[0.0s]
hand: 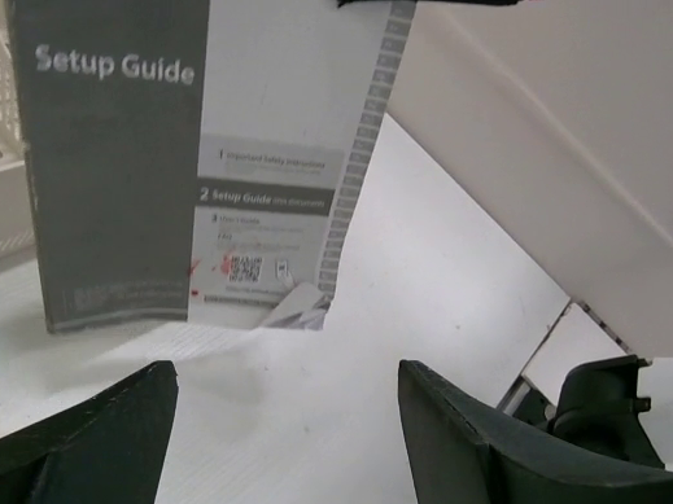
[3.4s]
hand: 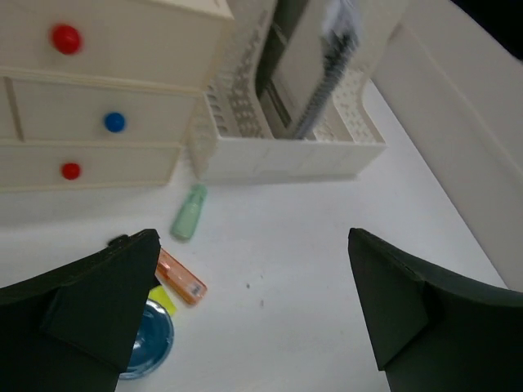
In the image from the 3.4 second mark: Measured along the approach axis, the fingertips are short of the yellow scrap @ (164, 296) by 5.4 centimeters.
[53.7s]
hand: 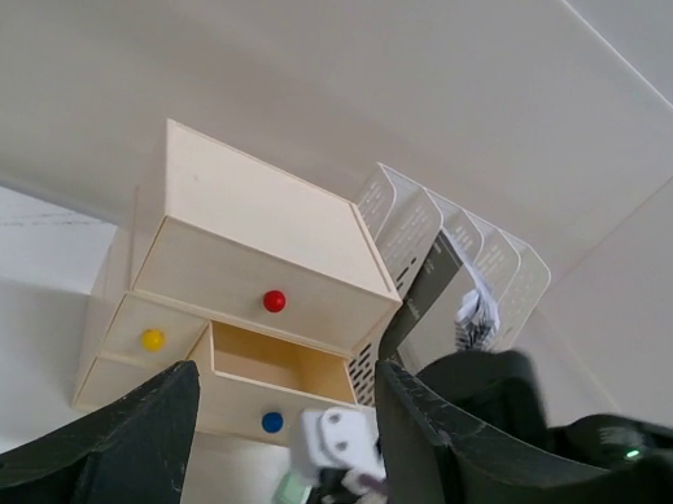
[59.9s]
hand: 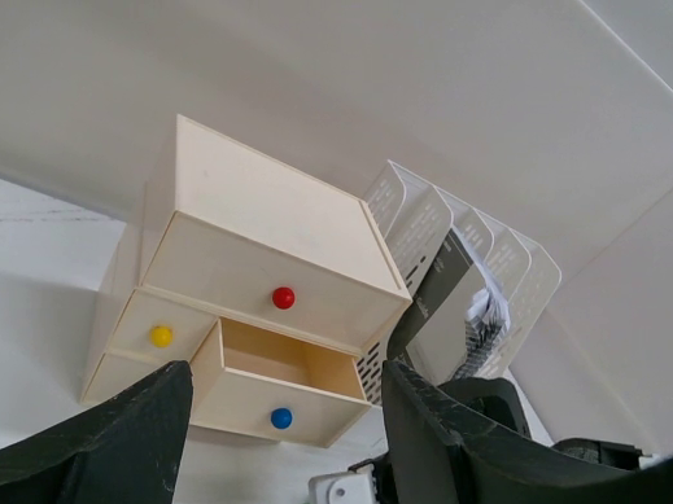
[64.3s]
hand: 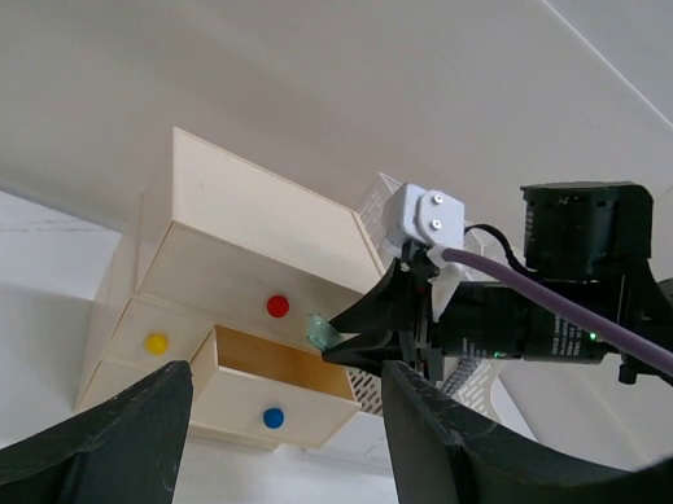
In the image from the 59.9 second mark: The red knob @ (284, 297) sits 42.4 centimeters from the camera.
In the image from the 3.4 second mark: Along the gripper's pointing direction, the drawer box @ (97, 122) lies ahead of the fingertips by 16.3 centimeters.
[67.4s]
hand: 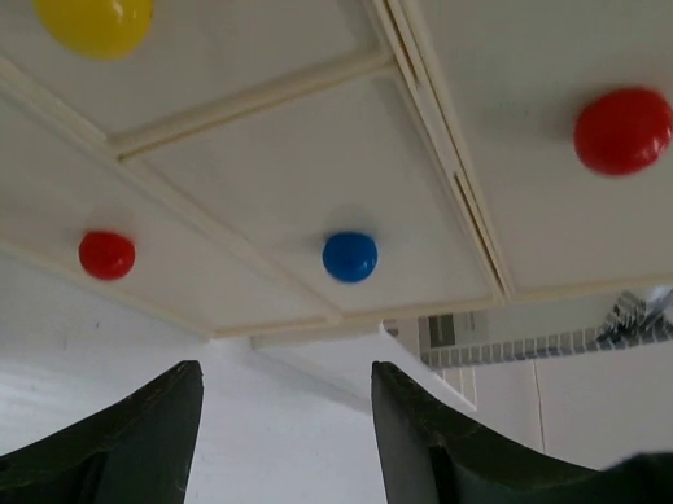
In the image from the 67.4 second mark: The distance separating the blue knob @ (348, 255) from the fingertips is 4.8 centimeters.
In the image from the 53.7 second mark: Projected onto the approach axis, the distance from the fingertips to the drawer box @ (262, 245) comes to 21.8 centimeters.
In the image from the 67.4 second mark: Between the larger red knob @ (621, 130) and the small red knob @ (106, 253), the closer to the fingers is the small red knob.
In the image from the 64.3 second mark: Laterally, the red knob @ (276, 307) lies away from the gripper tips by 1.6 centimeters to the left.
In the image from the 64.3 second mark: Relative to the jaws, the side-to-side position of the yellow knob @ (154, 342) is 12.1 centimeters to the left.
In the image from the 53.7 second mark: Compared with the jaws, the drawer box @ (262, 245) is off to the left.
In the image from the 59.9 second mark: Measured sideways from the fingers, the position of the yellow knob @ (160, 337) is 11.6 centimeters to the left.
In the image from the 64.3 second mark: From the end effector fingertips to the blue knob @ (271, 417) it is 31.1 centimeters.
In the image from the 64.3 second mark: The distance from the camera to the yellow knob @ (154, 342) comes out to 43.7 centimeters.
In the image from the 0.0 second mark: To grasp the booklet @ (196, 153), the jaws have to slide left.
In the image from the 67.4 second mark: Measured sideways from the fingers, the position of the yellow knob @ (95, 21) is 2.8 centimeters to the left.
